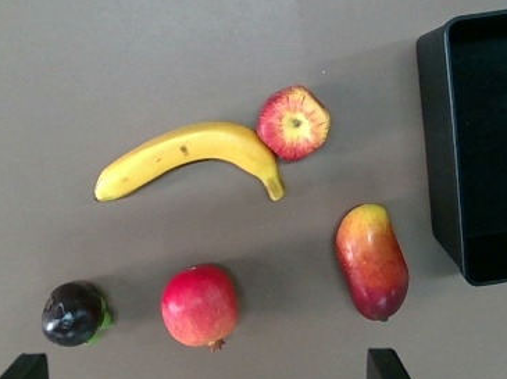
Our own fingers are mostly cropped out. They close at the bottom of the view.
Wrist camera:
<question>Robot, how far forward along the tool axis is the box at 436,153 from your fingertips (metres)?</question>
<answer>0.365 m</answer>
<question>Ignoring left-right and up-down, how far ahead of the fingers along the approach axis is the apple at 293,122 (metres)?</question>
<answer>0.339 m</answer>
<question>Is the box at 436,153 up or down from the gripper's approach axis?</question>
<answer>up</answer>
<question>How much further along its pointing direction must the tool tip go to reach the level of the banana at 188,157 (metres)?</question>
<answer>0.364 m</answer>
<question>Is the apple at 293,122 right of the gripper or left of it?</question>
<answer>right</answer>
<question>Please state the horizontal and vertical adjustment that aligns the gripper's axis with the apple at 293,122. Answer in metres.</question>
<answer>right by 0.054 m, then up by 0.066 m</answer>
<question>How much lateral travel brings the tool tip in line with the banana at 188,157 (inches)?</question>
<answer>left by 1.8 in</answer>
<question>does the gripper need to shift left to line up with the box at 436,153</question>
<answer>nope</answer>
